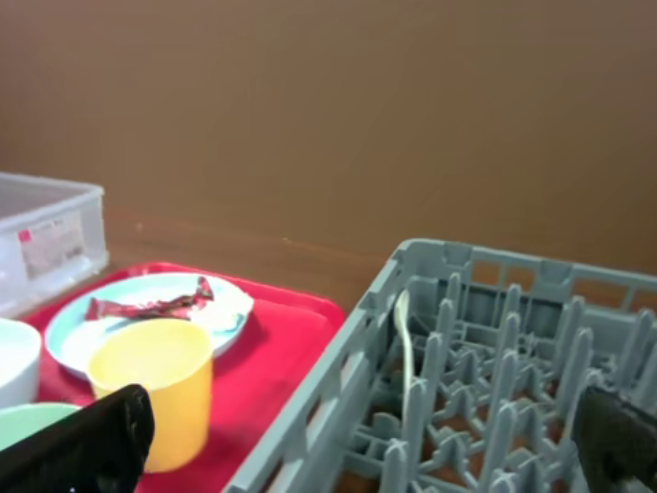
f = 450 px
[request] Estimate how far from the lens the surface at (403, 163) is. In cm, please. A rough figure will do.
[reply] 60 cm
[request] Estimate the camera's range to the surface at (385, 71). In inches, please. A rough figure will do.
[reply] 22 in
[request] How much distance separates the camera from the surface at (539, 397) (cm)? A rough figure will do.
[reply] 36 cm
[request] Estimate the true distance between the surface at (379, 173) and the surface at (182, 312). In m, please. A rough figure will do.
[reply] 0.31 m
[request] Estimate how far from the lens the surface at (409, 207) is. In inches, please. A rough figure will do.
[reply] 24 in
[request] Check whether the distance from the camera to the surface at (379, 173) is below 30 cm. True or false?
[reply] False
